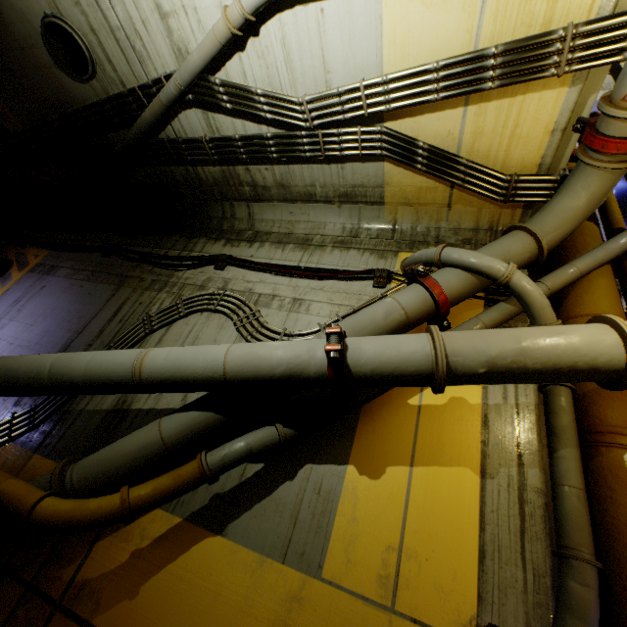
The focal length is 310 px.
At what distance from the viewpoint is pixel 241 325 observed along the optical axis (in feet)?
15.9

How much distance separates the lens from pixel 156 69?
487 centimetres

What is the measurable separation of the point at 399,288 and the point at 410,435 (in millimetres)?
2159

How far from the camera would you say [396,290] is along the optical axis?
476 cm

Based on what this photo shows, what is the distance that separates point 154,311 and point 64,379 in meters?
2.25

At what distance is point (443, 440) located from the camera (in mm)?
3432

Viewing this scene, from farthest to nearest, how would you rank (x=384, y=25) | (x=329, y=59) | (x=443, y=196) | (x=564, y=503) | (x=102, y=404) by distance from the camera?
1. (x=443, y=196)
2. (x=102, y=404)
3. (x=329, y=59)
4. (x=384, y=25)
5. (x=564, y=503)

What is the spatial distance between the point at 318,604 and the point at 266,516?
87cm

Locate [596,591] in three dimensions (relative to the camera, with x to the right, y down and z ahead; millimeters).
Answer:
(2150, 2113, 2385)

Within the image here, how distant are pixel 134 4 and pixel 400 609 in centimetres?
763

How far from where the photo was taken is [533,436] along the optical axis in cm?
329

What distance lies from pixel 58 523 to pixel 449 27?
6.24m

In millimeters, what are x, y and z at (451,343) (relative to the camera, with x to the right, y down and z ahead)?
(1220, 265, 2779)

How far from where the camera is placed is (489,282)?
396cm

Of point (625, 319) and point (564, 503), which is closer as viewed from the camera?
point (564, 503)

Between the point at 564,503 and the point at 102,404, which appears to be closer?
the point at 564,503

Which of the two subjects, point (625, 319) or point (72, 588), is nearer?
point (72, 588)

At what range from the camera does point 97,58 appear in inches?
198

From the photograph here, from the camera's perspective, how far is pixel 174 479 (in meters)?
2.97

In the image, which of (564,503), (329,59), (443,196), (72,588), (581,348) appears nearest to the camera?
(581,348)

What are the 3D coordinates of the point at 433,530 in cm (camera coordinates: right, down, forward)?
(114, 206, 297)

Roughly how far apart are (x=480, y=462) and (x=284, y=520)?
6.93 feet

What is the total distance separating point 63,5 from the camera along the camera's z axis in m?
4.56
